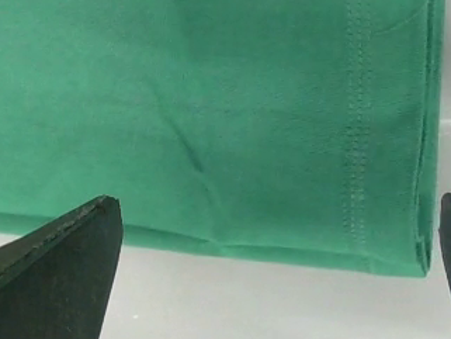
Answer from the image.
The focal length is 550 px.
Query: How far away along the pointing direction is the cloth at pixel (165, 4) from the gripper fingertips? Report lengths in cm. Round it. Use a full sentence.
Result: Only counting the approach direction, the cloth at pixel (165, 4) is forward of the fingertip plane by 7 centimeters.
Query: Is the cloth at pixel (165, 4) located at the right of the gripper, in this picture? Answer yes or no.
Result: no
